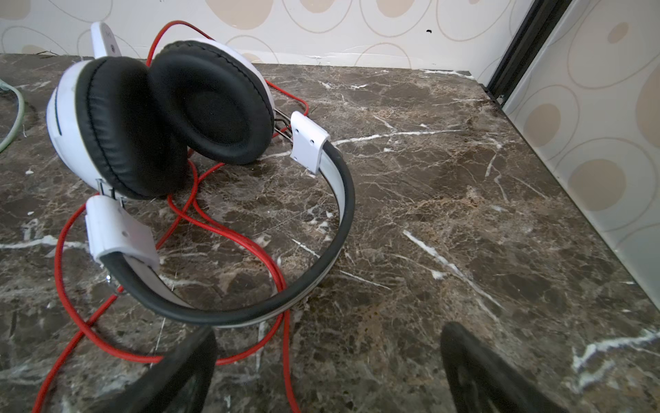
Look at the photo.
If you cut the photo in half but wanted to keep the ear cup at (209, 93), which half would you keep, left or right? left
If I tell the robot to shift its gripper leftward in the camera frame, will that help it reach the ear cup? yes
